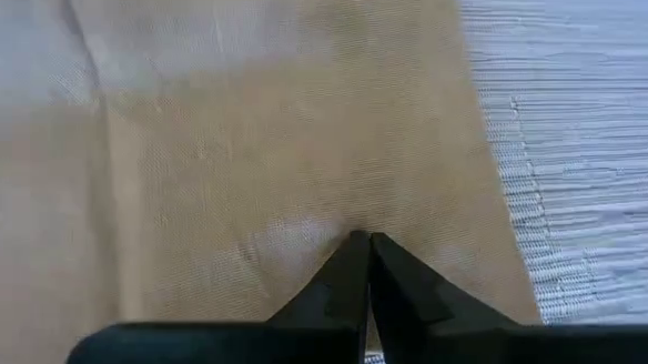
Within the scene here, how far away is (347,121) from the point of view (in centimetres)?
11.8

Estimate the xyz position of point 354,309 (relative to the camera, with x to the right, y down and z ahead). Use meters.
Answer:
(0.005, 0.022, 0.061)

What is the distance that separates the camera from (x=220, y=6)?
122 mm

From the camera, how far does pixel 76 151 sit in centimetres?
10.4

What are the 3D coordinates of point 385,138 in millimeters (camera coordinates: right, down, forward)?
(20, -14, 118)

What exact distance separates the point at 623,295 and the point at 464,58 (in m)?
0.098

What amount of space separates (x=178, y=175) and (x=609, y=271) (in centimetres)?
14.5

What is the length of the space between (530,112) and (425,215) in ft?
0.192

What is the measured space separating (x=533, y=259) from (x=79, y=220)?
0.457 feet

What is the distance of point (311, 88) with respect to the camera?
0.391 ft

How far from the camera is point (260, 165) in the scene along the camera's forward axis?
10.8cm

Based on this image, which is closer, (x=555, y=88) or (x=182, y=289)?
(x=182, y=289)

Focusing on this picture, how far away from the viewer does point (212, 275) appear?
0.329ft

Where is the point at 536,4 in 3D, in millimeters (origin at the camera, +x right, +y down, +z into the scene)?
(86, -72, 142)

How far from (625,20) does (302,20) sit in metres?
0.136

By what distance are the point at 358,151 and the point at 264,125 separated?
0.101 ft

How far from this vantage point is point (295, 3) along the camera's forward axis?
127 millimetres

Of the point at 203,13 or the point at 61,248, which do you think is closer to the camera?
the point at 61,248

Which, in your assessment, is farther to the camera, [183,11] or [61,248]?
[183,11]

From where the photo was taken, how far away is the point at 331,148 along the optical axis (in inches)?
4.51

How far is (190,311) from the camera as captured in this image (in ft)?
0.322
